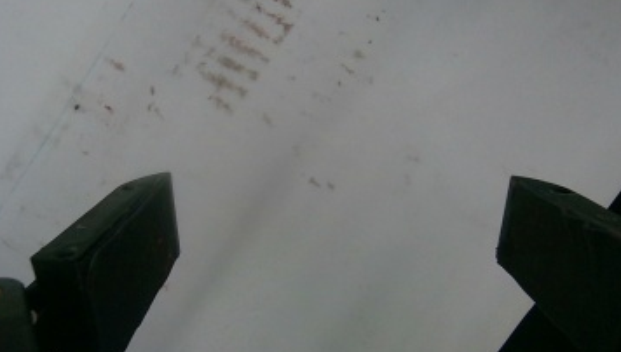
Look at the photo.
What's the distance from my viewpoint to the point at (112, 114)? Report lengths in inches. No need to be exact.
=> 8in.
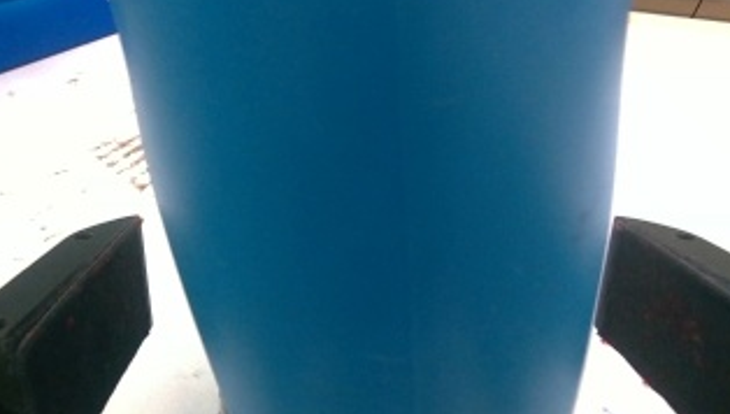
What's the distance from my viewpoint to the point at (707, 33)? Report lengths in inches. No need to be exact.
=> 12in.
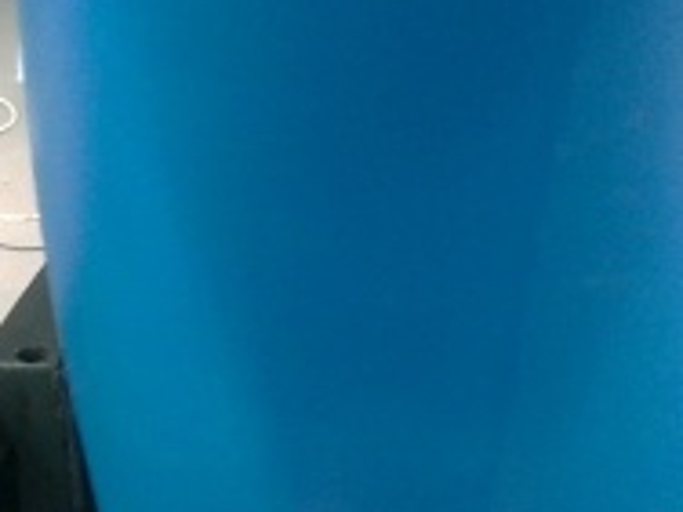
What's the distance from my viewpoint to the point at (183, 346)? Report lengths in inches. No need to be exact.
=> 2in.
